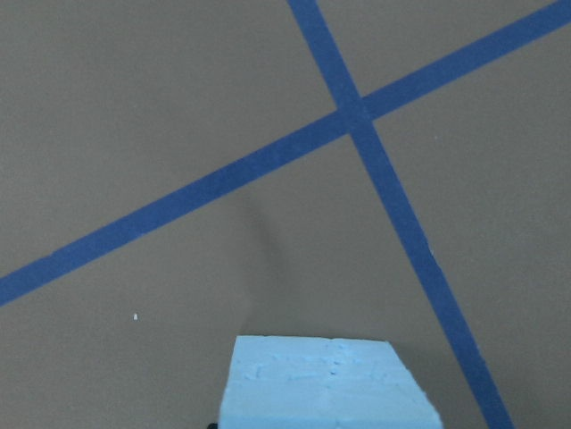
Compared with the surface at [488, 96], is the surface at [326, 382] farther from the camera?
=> No.
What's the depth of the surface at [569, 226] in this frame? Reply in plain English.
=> Close to 167 mm.
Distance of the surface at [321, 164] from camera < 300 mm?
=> Yes.
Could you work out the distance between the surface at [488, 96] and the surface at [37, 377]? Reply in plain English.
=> Approximately 211 mm.
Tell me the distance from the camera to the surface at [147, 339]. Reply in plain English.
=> Roughly 166 mm.
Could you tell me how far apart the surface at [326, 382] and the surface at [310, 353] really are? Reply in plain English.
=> Somewhere around 23 mm.
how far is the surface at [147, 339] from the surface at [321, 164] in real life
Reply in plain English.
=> 98 mm or so.
